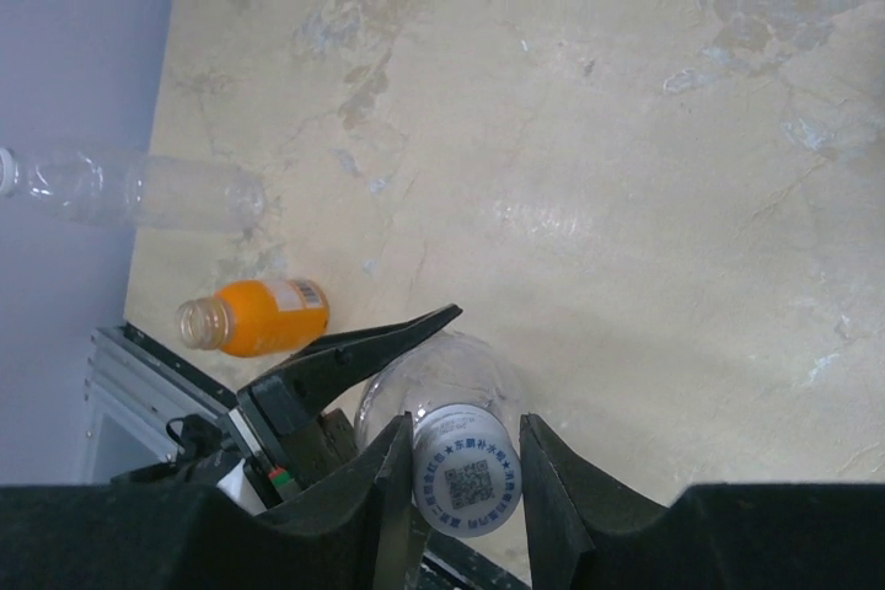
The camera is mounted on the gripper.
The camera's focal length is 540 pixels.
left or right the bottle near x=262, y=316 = Left
